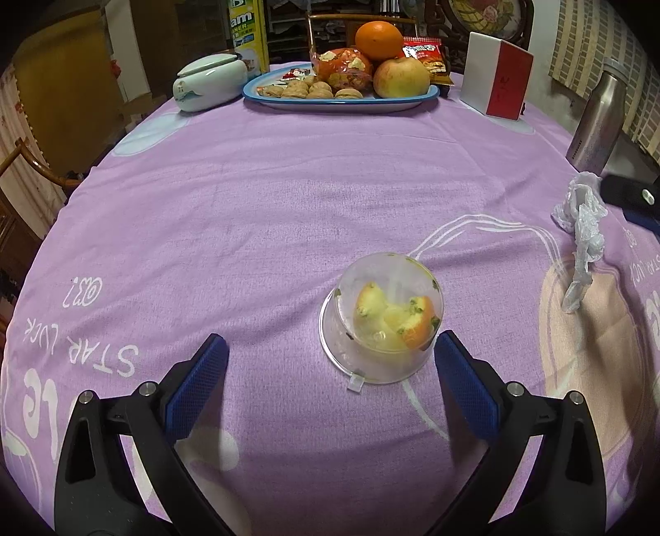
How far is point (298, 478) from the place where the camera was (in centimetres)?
7.7

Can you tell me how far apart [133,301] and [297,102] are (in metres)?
0.26

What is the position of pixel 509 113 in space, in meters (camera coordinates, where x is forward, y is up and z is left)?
(0.300, 0.262, -0.310)

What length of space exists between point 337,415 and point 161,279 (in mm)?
131

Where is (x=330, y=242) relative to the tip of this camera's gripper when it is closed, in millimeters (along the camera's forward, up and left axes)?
(18, 47, 0)

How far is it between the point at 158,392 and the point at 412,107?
0.38 metres

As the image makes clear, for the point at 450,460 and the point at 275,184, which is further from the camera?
the point at 275,184

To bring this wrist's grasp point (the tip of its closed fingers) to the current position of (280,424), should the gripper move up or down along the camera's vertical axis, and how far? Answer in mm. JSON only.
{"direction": "down", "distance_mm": 34}

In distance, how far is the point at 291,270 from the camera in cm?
13.8

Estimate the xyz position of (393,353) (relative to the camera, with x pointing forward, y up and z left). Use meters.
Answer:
(0.089, -0.033, -0.024)

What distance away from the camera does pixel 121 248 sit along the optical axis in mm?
154

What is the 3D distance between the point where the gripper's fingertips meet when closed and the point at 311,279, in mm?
29

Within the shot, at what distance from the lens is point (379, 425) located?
0.296 ft

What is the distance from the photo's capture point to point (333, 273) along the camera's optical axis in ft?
0.45

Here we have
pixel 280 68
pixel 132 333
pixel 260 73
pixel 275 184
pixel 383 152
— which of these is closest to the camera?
pixel 132 333

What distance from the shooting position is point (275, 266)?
0.14m

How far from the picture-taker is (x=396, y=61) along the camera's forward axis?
0.26 m

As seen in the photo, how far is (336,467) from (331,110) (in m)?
0.32

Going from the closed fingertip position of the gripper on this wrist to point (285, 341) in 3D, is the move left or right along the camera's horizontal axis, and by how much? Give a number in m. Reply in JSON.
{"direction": "left", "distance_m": 0.021}

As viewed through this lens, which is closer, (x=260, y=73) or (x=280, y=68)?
(x=260, y=73)

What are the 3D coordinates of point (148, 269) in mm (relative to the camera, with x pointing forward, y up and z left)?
(141, -4, 124)

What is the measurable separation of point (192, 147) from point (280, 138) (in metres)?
0.11

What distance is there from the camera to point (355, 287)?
0.333 ft

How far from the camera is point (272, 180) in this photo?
0.19 m

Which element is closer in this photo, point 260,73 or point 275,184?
point 275,184

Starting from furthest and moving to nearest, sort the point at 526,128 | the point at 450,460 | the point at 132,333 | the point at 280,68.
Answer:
the point at 280,68 > the point at 526,128 > the point at 132,333 > the point at 450,460

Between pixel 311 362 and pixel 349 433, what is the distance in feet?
0.12
